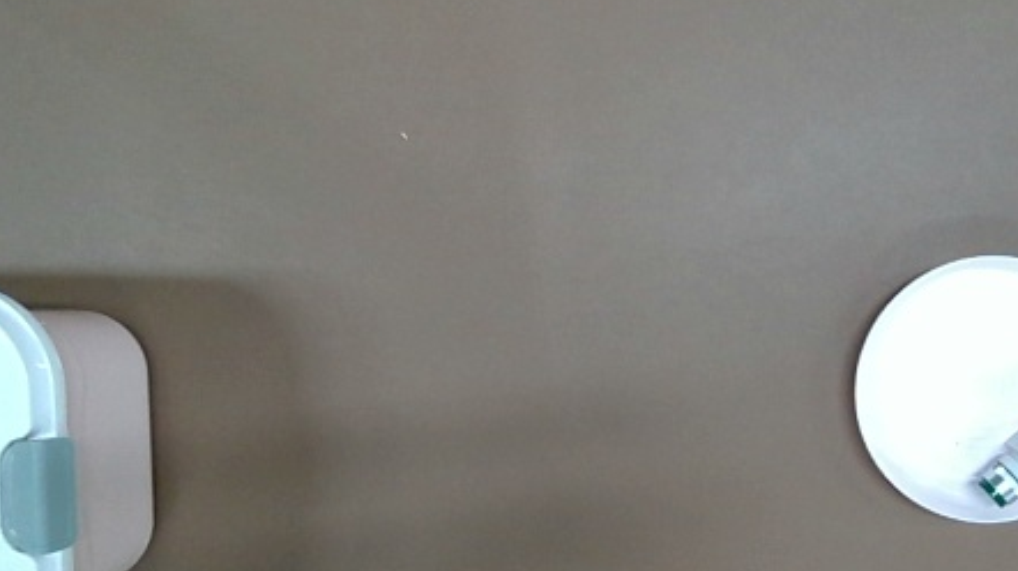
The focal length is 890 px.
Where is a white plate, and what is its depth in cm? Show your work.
Pixel: (991, 341)
Edges: (990, 256), (990, 521)
Size in the image = 521 − 256 = 265 px
True size ≈ 18.3 cm
Distance = focal length × true size / size in the image = 890 × 18.3 / 265 = 61.5 cm
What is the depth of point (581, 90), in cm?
62.1
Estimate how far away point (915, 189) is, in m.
0.619
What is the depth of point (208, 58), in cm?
62.8
